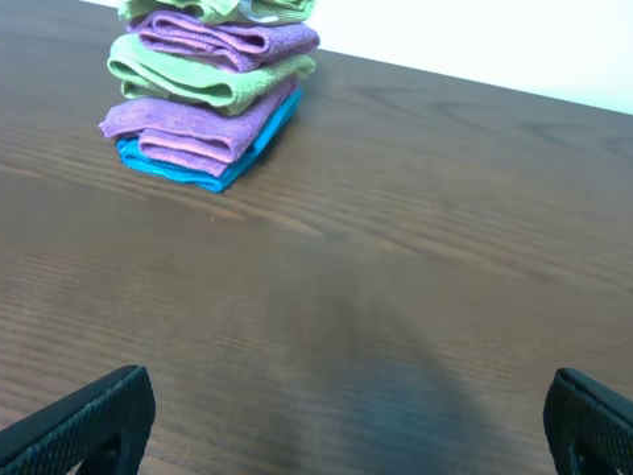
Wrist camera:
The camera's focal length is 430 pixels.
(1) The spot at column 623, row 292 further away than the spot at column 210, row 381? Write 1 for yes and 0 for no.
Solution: 1
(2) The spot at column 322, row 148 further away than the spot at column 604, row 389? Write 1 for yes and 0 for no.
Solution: 1
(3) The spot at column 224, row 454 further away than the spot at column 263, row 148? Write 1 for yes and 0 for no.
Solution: 0
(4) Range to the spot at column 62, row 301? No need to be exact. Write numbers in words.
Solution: Twenty-seven centimetres.
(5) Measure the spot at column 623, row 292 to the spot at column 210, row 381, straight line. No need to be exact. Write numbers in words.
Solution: Thirty-one centimetres.
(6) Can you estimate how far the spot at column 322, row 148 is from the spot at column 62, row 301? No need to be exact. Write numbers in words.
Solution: Twenty-five centimetres.
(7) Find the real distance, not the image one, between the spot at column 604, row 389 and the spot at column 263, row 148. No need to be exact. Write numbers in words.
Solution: Thirty-five centimetres.
